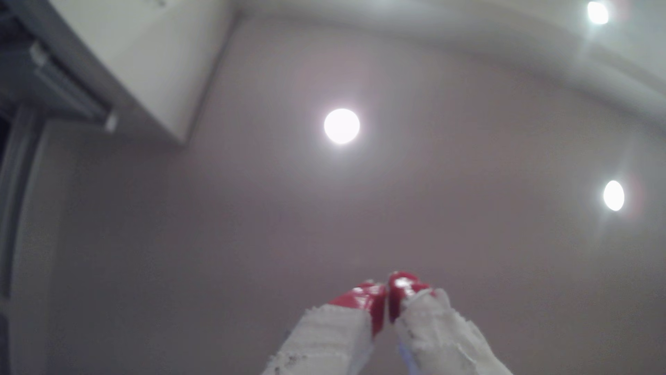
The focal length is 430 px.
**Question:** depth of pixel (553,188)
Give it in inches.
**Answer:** 17.0 inches.

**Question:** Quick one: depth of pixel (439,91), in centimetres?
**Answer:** 44.4 centimetres.

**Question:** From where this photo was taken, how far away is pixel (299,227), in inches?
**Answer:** 16.2 inches.

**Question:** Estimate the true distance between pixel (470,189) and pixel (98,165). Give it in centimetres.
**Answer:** 41.8 centimetres.

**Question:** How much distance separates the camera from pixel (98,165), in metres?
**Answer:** 0.419 metres.

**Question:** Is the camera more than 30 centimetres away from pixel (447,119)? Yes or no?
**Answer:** Yes.

